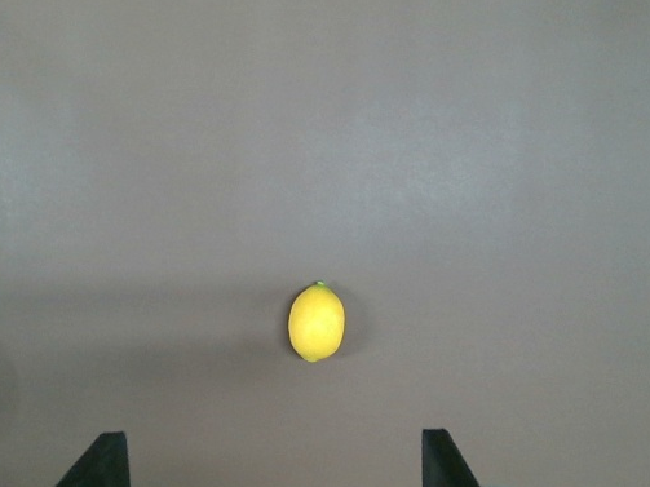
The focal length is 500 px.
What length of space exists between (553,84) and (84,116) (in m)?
0.572

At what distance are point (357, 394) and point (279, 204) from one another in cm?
25.6

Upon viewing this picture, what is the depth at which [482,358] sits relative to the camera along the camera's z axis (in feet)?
2.041

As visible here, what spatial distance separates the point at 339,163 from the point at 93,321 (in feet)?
1.210

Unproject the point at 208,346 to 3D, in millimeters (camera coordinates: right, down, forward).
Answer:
(-148, 131, 626)

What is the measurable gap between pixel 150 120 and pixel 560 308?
21.80 inches

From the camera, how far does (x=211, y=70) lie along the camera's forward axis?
608 mm

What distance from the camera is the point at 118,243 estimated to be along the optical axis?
62.0 cm

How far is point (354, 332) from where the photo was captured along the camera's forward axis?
2.045 feet

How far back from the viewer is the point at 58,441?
631 mm

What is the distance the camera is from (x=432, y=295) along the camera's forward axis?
61.9 centimetres

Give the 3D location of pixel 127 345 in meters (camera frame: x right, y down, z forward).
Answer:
(-0.253, 0.130, 0.626)

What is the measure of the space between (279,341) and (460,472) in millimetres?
515

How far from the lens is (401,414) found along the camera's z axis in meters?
0.625

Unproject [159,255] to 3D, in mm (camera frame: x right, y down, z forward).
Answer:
(-208, 15, 620)

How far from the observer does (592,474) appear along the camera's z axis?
626mm

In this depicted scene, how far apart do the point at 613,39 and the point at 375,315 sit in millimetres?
434

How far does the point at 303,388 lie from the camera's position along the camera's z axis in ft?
2.054
